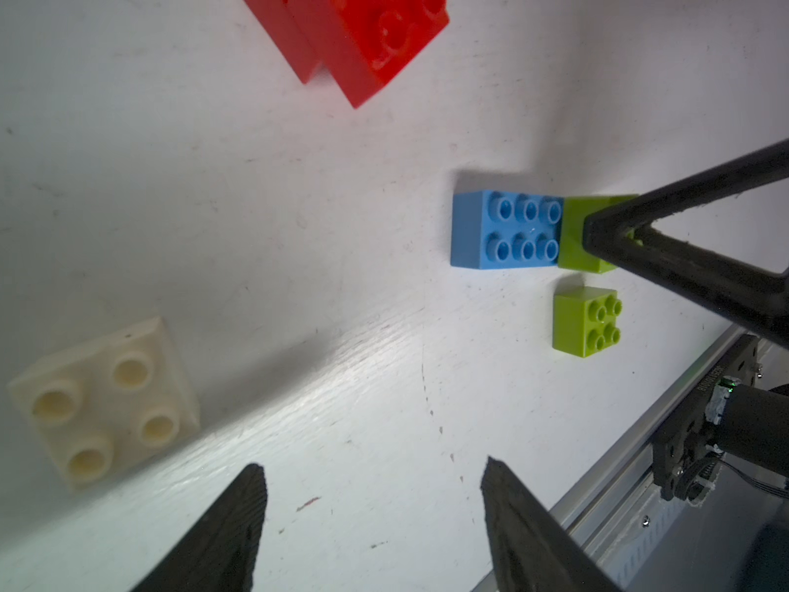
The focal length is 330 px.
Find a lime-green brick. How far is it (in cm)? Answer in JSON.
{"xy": [588, 309], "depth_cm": 18.6}
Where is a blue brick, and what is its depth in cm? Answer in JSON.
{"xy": [506, 227], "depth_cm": 14.6}
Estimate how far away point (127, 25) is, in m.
0.091
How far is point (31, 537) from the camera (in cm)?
9.7
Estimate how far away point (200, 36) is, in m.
0.099
